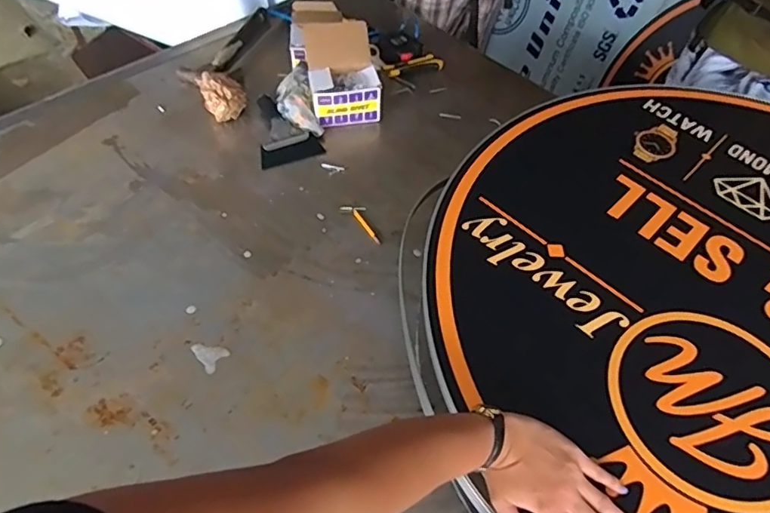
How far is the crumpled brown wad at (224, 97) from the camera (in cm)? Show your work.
Endpoints: (221, 72), (221, 123)
Actual size: about 9.8 cm
Apparent size = 123 - 72 = 51 px
Focal length: about 540 px
Distance = focal length * actual size / apparent size = 540 * 9.8 / 51 = 103.8 cm
